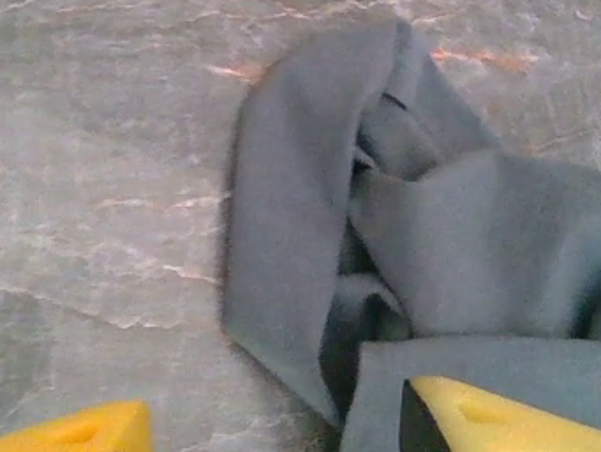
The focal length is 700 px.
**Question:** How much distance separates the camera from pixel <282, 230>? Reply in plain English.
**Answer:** I'd say 0.259 m.

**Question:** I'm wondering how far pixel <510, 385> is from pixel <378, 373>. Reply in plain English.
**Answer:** Around 0.047 m.

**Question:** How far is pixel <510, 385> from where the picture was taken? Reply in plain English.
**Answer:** Around 0.252 m.

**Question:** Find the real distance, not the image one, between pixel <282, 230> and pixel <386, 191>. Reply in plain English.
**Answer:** Estimated: 0.041 m.

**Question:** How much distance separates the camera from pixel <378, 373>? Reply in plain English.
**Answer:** I'd estimate 0.246 m.

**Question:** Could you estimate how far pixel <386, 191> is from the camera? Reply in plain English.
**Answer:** About 0.255 m from the camera.

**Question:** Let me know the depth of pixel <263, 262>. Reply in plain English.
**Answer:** Somewhere near 0.257 m.

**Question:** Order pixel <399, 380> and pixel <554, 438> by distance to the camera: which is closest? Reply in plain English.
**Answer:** Pixel <554, 438> is the nearer one.

